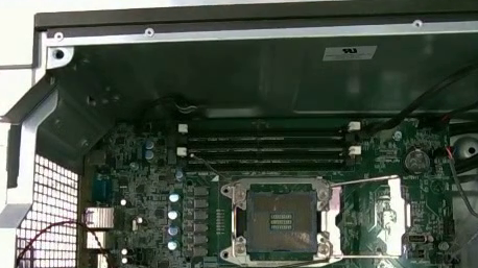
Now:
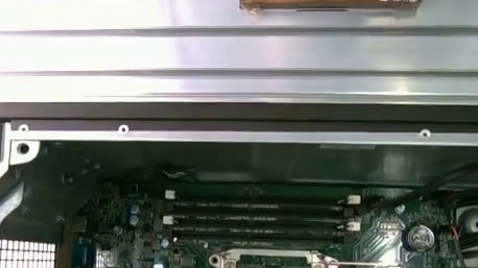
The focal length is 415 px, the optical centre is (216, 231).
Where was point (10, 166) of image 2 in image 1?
[47, 70]
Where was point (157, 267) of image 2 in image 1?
[172, 197]
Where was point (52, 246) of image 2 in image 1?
[75, 175]
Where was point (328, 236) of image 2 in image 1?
[331, 163]
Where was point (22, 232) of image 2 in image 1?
[52, 149]
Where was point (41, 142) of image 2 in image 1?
[75, 47]
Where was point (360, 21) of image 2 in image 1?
out of view
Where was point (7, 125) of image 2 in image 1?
[44, 34]
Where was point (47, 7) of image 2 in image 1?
out of view
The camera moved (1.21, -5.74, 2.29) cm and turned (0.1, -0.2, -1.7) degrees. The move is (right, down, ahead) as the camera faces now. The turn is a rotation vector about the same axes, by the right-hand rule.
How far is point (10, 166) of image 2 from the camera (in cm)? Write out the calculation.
In image 1: (47, 70)
Lens distortion: small
Without the rotation = (47, 70) rotated by (-0.1, 0.2, 1.7) degrees = (54, 66)
Parallax in y = 66 - 166 = -100 px
Pixels from centre = 66 - 231 = -165 px
Depth = (focal length · move down - pixels from centre · move ahead) / parallax = (415 · (-5.74) - (-165) · 2.29) / (-100) = (-2382.1 - (-377.85)) / (-100) = -2004.25 / (-100) = 20.0 cm
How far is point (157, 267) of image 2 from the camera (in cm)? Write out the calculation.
In image 1: (172, 197)
Lens distortion: small
Without the rotation = (172, 197) rotated by (-0.1, 0.2, 1.7) degrees = (174, 196)
Parallax in y = 196 - 267 = -71 px
Pixels from centre = 196 - 231 = -35 px
Depth = (focal length · move down - pixels from centre · move ahead) / parallax = (415 · (-5.74) - (-35) · 2.29) / (-71) = (-2382.1 - (-80.15)) / (-71) = -2301.95 / (-71) = 32.4 cm
